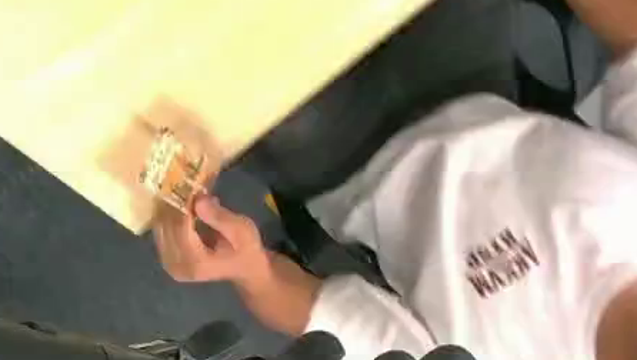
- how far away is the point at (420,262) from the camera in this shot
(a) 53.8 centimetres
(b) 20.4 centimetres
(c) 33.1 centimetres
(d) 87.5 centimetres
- d
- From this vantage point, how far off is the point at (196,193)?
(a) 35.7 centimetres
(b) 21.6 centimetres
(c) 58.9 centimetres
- c
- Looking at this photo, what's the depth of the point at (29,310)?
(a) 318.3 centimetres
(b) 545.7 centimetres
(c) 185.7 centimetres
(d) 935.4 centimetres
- c
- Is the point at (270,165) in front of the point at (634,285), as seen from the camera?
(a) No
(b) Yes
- a
